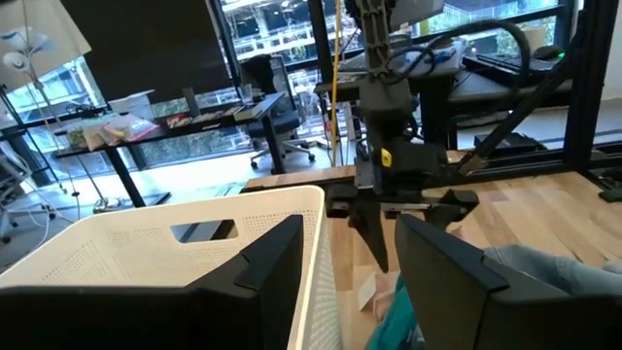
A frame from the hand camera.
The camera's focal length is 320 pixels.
Prompt: Depth of the spot at pixel (x=480, y=272) from the viewer, in mm? Leave out the unit.
Response: 65

Prompt: Given the spot at pixel (x=451, y=57) and the spot at pixel (x=474, y=256), return the one farther from the camera.
Response: spot at pixel (x=451, y=57)

Prompt: Camera-to-spot at pixel (x=466, y=161) range, in mm? Leave out the unit.
Response: 663

Prompt: how about the spot at pixel (x=128, y=239), is it farther than 700mm from the camera
Response: nope

Prompt: Tell me the distance from the camera to the spot at pixel (x=216, y=219). In mm, please. Leave out the unit.
Response: 345

Prompt: How far from the camera would you say the spot at pixel (x=123, y=269) is, in mm? Leave out the unit.
Response: 388

Prompt: From the spot at pixel (x=128, y=239), how far is the spot at pixel (x=451, y=57), in mm? Leave out the unit.
Response: 1022

